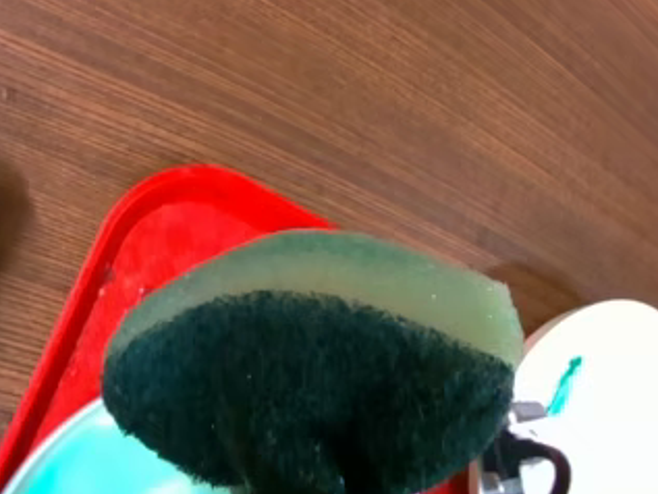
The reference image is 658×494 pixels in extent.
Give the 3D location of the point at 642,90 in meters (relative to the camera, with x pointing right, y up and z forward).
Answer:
(0.219, 0.109, 0.471)

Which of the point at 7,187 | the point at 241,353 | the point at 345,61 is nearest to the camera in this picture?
the point at 241,353

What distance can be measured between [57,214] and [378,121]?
16.9 centimetres

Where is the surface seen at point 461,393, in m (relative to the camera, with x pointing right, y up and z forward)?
(0.017, -0.019, 0.088)

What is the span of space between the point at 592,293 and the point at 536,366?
93mm

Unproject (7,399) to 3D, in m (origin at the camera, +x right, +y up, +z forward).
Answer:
(-0.129, -0.061, 0.267)

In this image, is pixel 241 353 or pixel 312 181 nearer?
pixel 241 353

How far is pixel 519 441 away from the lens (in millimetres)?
282

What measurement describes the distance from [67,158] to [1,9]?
6.3cm

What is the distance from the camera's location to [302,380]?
0.277 ft

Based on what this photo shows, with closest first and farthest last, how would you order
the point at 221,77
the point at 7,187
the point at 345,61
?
the point at 7,187
the point at 221,77
the point at 345,61

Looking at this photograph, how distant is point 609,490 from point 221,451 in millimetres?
419

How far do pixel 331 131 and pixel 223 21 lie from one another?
74 mm

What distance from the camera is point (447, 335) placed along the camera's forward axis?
0.280ft

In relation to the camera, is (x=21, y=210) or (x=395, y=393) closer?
(x=395, y=393)

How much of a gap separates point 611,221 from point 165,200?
0.31 m

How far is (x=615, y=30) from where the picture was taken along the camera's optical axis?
17.97 inches

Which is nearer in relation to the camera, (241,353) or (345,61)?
(241,353)

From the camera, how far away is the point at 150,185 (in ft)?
0.93

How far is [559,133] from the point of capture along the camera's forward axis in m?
0.43

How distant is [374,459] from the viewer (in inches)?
3.47

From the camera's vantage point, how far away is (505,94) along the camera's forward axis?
0.41 m

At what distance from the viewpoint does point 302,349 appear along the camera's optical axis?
8.4 cm
